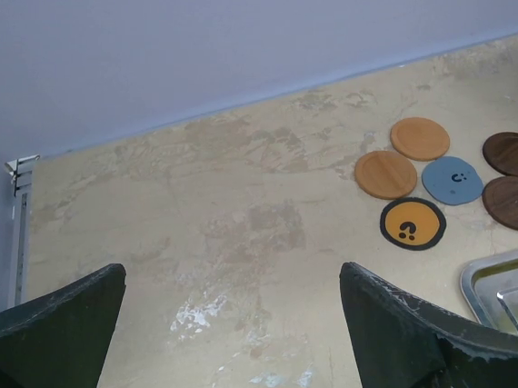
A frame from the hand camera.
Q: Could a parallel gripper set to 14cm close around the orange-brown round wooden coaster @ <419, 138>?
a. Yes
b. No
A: a
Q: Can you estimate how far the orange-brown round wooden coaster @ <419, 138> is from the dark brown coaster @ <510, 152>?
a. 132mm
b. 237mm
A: a
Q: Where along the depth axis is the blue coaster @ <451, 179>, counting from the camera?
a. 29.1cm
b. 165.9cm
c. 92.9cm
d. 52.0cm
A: d
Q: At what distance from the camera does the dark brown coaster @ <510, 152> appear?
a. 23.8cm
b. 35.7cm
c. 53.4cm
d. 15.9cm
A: c
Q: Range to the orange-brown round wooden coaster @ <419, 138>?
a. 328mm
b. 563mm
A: b
